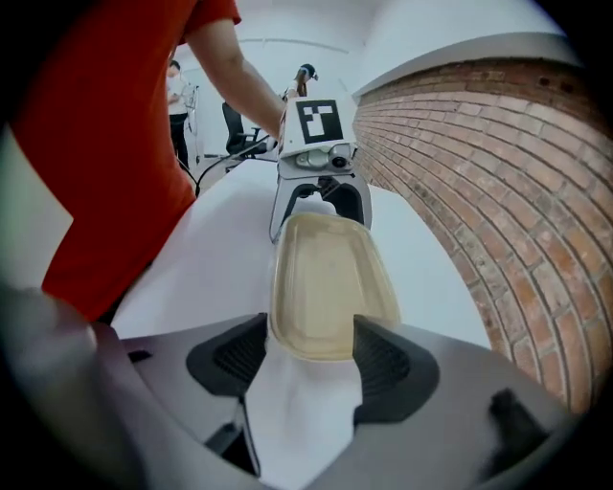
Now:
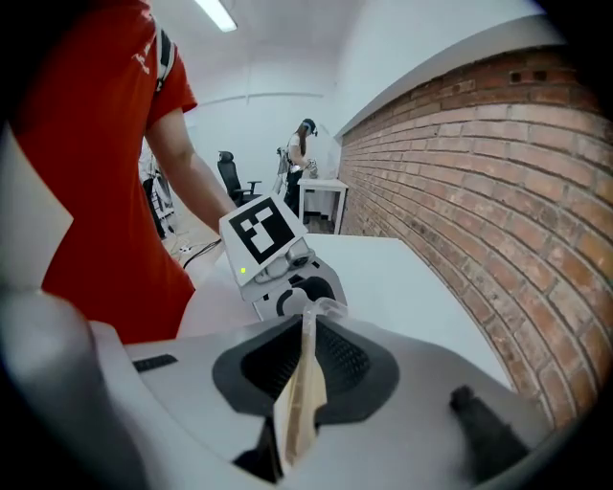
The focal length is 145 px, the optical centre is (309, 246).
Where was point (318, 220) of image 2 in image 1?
hidden
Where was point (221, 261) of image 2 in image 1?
[229, 178]
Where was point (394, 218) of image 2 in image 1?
[398, 181]
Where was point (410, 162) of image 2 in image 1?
[425, 130]
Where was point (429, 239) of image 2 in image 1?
[429, 203]
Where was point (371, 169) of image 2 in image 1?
[384, 132]
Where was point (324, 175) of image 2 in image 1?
hidden
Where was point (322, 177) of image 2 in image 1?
hidden
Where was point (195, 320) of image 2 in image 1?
[200, 218]
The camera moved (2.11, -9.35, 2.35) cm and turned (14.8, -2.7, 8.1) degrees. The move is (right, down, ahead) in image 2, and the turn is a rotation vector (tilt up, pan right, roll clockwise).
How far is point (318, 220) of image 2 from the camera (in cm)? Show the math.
In image 1: hidden, so can't triangulate
Estimated depth ≈ 263.2 cm
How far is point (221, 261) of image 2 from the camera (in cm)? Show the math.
In image 1: (229, 178)
Lens distortion: too large to triangulate
Estimated depth ≈ 33.2 cm
